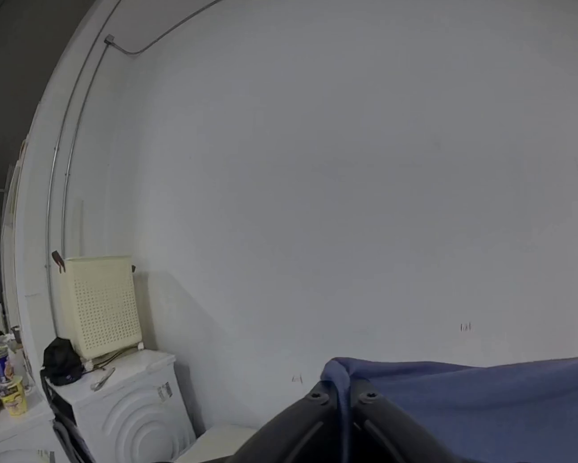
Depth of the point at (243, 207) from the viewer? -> About 104.4 cm
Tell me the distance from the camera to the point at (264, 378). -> About 95.2 cm
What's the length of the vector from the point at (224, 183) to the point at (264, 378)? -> About 85.1 cm
